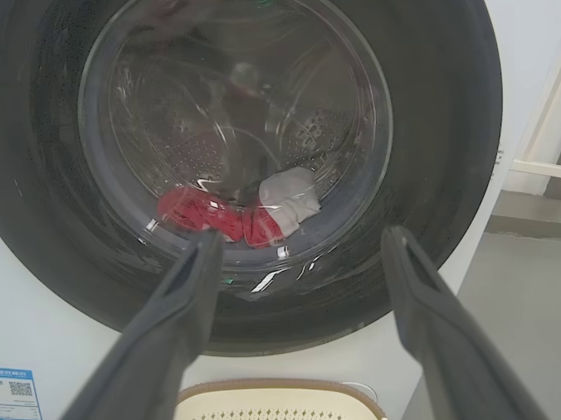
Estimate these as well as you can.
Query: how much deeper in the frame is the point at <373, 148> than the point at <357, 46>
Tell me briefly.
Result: About 0.066 m.
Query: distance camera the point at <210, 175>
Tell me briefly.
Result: 0.484 m, roughly.
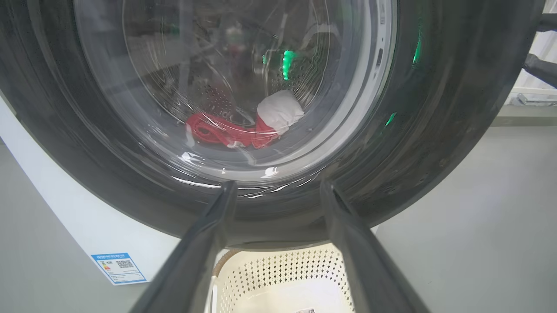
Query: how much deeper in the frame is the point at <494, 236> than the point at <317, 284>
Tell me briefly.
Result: About 0.119 m.
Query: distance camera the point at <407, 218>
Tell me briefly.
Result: 0.628 m, roughly.
